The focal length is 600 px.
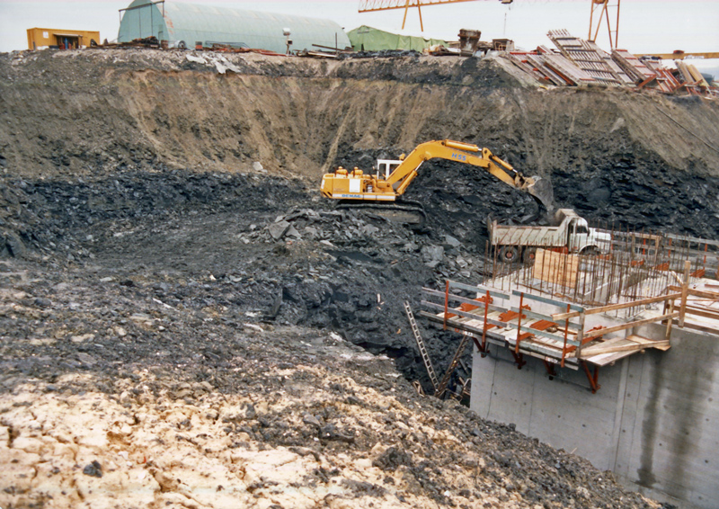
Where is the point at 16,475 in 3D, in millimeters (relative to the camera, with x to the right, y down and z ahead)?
(-2785, 1792, 4914)

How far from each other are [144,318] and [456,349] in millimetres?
7789

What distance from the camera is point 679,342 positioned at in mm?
9781

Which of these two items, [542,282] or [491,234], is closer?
[542,282]

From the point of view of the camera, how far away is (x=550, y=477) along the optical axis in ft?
23.8

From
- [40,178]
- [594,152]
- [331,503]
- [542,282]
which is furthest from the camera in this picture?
[594,152]

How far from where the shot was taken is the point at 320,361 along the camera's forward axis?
9.42 m

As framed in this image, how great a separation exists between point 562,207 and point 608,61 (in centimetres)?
1086

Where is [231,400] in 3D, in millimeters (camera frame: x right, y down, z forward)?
(-1512, 1724, 7141)

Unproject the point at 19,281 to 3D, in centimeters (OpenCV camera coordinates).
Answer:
(-608, 47, 1081)

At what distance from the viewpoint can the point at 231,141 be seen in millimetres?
26609

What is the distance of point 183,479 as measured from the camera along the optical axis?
541cm

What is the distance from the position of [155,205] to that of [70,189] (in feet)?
8.93

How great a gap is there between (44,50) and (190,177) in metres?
9.29

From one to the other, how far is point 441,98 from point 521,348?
751 inches

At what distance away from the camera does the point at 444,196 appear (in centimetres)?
2223

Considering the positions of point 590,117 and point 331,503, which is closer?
point 331,503

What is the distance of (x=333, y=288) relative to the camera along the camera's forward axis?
14.2 m

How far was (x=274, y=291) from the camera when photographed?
13.3m

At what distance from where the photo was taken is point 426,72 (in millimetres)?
28188

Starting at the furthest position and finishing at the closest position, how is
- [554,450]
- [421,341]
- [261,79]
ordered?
[261,79]
[421,341]
[554,450]

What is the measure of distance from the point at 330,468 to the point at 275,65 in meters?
27.6

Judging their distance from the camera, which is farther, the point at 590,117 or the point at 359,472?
the point at 590,117
